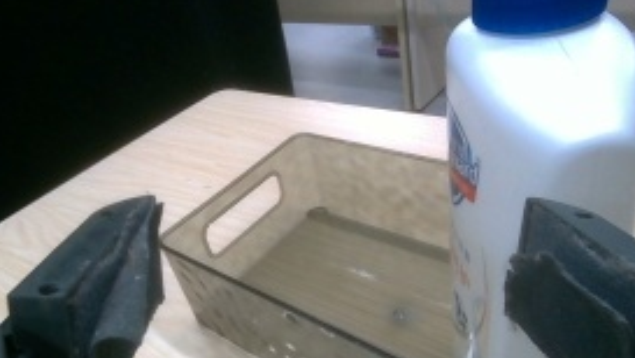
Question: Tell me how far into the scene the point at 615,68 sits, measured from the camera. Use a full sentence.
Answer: In this image, the depth of the point at 615,68 is roughly 13.2 cm.

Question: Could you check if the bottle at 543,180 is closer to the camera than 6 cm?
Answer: no

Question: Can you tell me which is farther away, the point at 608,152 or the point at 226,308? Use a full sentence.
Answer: Of the two, the point at 608,152 and the point at 226,308, the farther is the point at 226,308.

